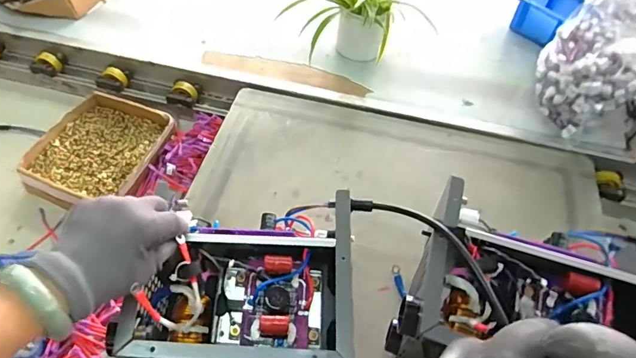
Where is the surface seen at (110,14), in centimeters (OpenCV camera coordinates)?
(-44.0, -34.9, 91.4)

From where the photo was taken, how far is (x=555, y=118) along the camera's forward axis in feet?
2.497

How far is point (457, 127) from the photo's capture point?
76.9 centimetres

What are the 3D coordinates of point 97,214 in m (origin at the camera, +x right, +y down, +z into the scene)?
(-0.185, 0.030, 0.364)

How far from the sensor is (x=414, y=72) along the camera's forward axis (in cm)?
84.6

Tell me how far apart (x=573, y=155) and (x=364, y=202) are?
1.445 ft

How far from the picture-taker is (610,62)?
0.690m

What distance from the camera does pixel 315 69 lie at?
831 millimetres

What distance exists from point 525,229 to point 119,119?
2.290ft

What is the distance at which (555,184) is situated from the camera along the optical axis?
2.355ft

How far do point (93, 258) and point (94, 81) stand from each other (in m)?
0.600

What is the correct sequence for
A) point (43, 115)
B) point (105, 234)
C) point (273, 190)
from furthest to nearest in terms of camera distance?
point (43, 115) > point (273, 190) > point (105, 234)

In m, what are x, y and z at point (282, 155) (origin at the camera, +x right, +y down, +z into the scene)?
(-0.058, -0.038, 0.709)

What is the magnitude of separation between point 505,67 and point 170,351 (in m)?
0.793

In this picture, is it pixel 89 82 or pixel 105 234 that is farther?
pixel 89 82

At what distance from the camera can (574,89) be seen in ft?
2.315

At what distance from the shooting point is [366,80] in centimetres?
82.6

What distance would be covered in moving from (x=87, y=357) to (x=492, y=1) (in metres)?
1.070

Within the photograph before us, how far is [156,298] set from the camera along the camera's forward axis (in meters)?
0.430

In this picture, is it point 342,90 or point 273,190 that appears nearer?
point 273,190

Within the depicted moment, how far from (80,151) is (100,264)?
0.480m

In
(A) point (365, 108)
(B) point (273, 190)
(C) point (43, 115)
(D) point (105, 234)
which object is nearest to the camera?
(D) point (105, 234)
